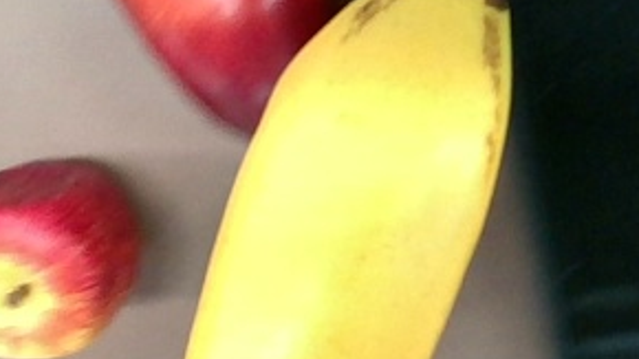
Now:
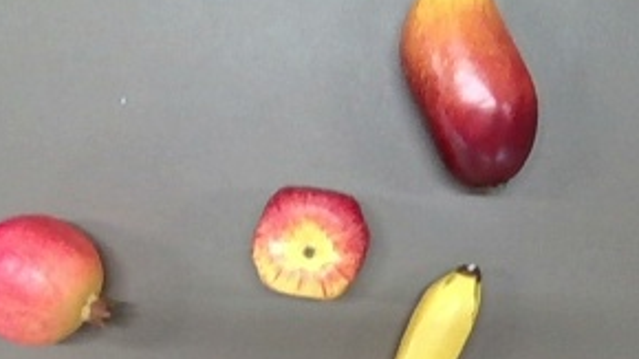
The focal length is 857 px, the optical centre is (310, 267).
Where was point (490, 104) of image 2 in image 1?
[234, 0]
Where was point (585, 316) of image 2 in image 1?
[509, 279]
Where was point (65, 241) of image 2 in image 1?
out of view
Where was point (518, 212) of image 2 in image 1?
hidden
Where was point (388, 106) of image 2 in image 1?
[124, 4]
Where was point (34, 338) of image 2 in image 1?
out of view
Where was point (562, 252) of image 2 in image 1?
hidden
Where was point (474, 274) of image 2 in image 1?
hidden
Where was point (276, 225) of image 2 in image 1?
out of view
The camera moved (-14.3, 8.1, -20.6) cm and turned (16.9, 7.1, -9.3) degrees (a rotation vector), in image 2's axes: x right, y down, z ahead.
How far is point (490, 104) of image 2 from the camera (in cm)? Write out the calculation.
Same point in image 1: (234, 0)
Lens distortion: small
Without the rotation = (234, 0) rotated by (-16.9, -7.1, 9.3) degrees = (154, 241)
Shift in x = 154 - 490 = -336 px
Pixels from centre = 154 - 310 = -156 px
Depth = (focal length * move right - pixels from centre * move ahead) / shift = (857 * (-14.3) - (-156) * (-20.6)) / (-336) = (-12255.1 - 3213.6) / (-336) = -15468.7 / (-336) = 46.0 cm
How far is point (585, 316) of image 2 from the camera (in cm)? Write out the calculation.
Same point in image 1: (509, 279)
Lens distortion: small
Without the rotation = (509, 279) rotated by (-16.9, -7.1, 9.3) degrees = (381, 562)
Shift in y = 562 - 316 = 246 px
Pixels from centre = 562 - 267 = 295 px
Depth = (focal length * move down - pixels from centre * move ahead) / shift = (857 * 8.1 - 295 * (-20.6)) / 246 = (6941.7 - (-6077)) / 246 = 13018.7 / 246 = 52.9 cm
